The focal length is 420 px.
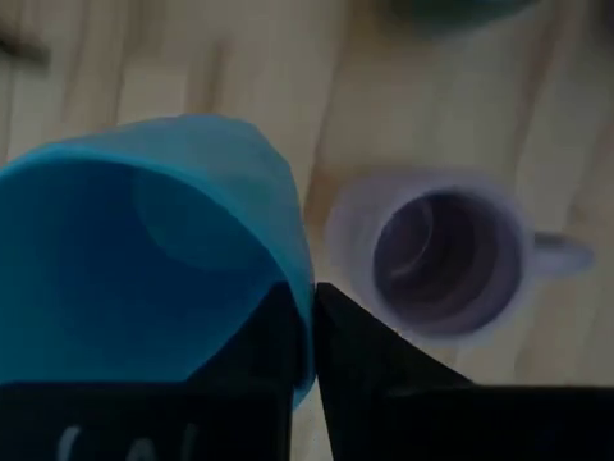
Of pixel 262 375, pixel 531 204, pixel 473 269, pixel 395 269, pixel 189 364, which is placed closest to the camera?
pixel 262 375

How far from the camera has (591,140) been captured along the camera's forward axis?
0.985ft

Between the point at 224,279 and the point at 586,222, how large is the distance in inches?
10.79

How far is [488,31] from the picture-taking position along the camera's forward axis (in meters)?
0.28

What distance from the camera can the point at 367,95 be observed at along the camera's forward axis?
281 millimetres

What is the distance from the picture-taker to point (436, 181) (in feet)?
0.62

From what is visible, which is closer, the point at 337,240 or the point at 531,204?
the point at 337,240

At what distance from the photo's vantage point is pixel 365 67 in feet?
0.91

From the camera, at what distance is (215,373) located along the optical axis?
61 millimetres

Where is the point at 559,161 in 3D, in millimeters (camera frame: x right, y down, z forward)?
(174, -47, 301)

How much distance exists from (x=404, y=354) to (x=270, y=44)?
0.25 m

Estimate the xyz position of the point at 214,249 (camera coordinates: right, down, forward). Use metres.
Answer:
(-0.038, 0.008, 0.167)

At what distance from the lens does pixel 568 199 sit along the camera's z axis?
306 millimetres

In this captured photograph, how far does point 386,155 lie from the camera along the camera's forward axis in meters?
0.29

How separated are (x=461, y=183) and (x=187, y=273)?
126mm

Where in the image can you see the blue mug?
(115, 250)

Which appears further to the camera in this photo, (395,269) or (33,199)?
(395,269)

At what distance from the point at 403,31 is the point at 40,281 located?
0.846ft
